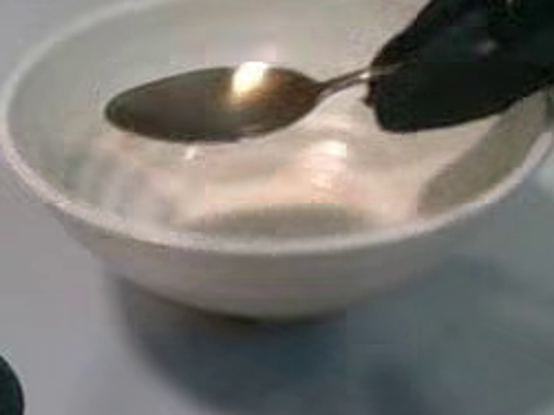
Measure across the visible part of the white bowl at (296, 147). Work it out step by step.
Physical size ≈ 15.0 cm
Opposite edges: (1, 147), (548, 147)
Apparent size = 548 - 1 = 547 px
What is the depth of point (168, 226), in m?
0.314
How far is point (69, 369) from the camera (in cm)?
28.3
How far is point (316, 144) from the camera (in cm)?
32.8
